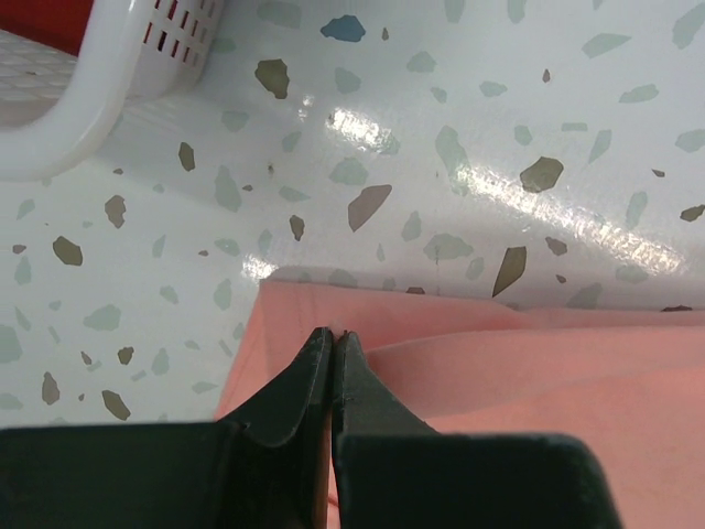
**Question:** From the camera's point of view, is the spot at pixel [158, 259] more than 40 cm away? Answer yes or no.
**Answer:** no

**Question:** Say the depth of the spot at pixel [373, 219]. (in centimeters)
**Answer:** Somewhere near 20.7 cm.

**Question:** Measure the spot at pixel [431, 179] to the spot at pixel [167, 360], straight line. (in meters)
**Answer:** About 0.173 m.

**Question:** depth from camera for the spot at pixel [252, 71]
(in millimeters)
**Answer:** The depth is 201 mm.

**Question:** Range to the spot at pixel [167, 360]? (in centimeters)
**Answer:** The spot at pixel [167, 360] sits about 23.8 cm away.

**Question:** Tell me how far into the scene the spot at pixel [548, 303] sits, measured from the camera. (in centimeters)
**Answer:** Depth: 20.3 cm.

